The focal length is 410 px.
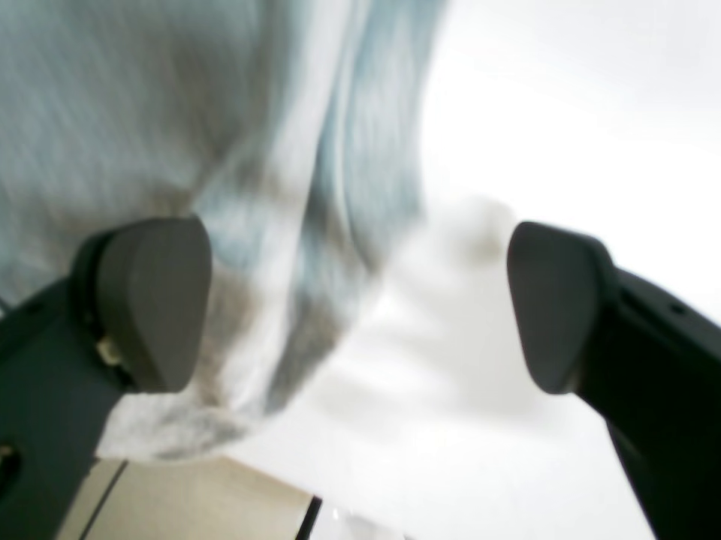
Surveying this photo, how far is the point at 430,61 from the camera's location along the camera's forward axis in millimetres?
106

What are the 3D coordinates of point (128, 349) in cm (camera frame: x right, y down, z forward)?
(-4.2, 1.4, 7.3)

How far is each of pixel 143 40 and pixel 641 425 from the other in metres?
0.15

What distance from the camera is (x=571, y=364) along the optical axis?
0.07m

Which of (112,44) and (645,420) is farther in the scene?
(112,44)

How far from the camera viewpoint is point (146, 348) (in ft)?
0.24

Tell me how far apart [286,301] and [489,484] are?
94mm

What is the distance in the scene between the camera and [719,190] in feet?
0.33

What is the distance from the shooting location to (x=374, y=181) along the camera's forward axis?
11.6cm

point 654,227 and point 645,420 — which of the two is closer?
point 645,420

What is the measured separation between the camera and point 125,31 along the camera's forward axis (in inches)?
4.79

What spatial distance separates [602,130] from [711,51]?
0.03 meters

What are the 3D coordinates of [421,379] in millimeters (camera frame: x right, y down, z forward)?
(20, 36, 133)

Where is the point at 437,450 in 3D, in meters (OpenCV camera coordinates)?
(0.026, 0.061, 0.139)

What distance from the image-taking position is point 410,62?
10.6 cm

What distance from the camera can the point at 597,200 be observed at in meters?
0.11

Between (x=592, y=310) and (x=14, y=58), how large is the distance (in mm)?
180

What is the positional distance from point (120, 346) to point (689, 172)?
13.1 centimetres

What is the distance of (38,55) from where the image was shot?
0.13 m

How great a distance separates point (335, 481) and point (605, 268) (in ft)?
0.41

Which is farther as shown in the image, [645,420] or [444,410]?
[444,410]
